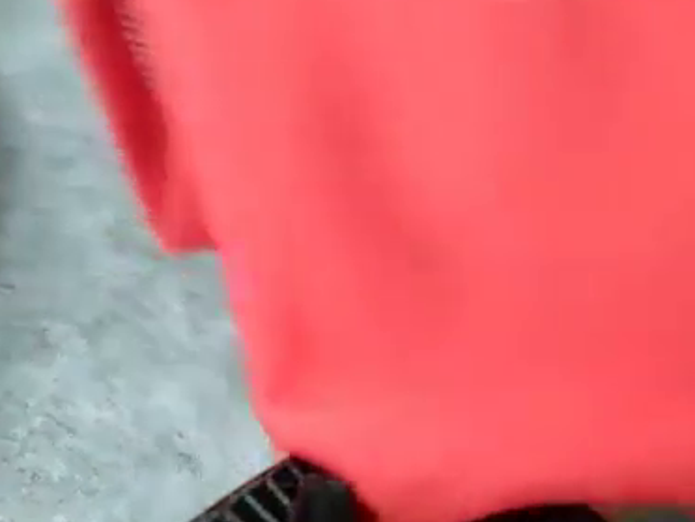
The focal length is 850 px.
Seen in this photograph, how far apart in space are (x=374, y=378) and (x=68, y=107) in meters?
0.09

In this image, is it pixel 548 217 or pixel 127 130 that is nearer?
pixel 548 217

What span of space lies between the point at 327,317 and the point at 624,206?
44 millimetres

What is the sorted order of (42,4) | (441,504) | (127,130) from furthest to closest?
(42,4), (127,130), (441,504)

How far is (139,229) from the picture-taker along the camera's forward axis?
16.5 centimetres

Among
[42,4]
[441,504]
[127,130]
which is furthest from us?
[42,4]

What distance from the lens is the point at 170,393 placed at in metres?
0.16

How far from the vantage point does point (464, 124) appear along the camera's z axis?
12.2 centimetres

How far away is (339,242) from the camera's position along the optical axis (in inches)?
4.91

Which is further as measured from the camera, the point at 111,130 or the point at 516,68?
the point at 111,130

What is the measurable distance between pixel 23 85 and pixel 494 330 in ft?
0.38

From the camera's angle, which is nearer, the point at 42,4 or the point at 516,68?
the point at 516,68

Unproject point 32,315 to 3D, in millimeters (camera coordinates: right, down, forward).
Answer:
(-63, 11, 174)

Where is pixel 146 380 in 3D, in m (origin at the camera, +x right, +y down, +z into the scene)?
(-0.038, 0.023, 0.162)

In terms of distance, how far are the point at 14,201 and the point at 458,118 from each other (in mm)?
101

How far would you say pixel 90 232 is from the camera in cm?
17.0

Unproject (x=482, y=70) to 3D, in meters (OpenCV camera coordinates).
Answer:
(0.019, -0.027, 0.123)

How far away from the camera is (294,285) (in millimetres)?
126

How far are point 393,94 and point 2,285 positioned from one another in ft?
0.32

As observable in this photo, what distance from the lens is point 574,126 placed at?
11.7 cm

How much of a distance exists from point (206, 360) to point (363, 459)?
0.173 feet

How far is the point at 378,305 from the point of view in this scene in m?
0.12

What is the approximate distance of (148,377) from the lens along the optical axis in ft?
0.53
